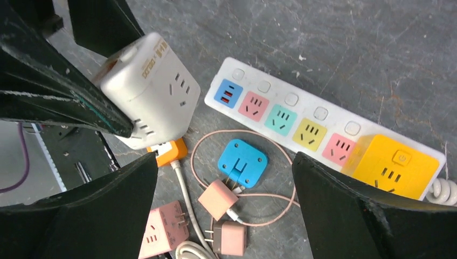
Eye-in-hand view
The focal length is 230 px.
> To get the yellow cube adapter at pixel column 387, row 164 over to the blue adapter at pixel column 243, row 162, would it have to move closer to the camera or farther from the camera?
farther
> If the yellow cube adapter at pixel column 387, row 164 were picked up and set down at the blue adapter at pixel column 243, row 162, which way would it have moved across the image: left or right?
left
> Does the width of the blue adapter at pixel column 243, row 162 exceed 3 cm? Yes or no?
yes
> Would getting the white power strip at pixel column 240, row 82 to the yellow cube adapter at pixel column 387, row 164 involve moving it closer to the camera or farther from the camera?
closer
